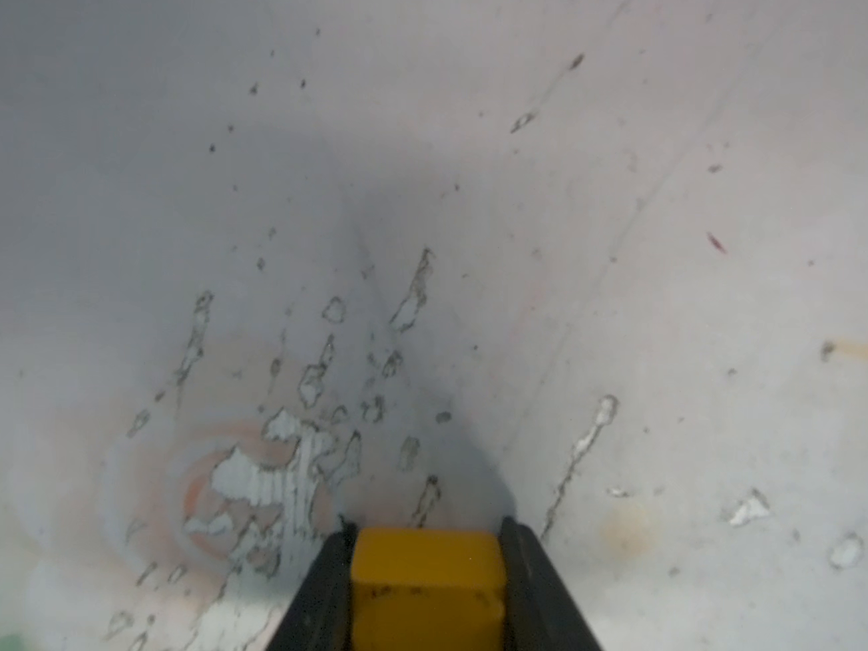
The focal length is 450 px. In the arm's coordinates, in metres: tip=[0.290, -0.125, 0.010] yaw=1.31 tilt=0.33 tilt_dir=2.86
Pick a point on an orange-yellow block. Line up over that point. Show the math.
Orange-yellow block: pixel (428, 579)
Spot straight below the gripper: (427, 532)
Gap right in the picture ~ 0.000 m
Gap up in the picture ~ 0.003 m
Picture right, in the arm's axes = (cos(yaw), sin(yaw)) = (cos(1.31), sin(1.31)) = (0.258, 0.966)
Picture up, in the arm's axes = (-sin(yaw), cos(yaw)) = (-0.966, 0.258)
Move = gap right * picture right + gap up * picture up = 0.000 * (0.258, 0.966) + 0.003 * (-0.966, 0.258) = (-0.003, 0.001) m
Target = tip + move = (0.290, -0.125) + (-0.003, 0.001) = (0.287, -0.124) m
Length of the move = sqrt((-0.003)**2 + 0.001**2) = 0.003 m
Lined up before moving (within 0.02 m)? 0.003 < 0.02, so yes
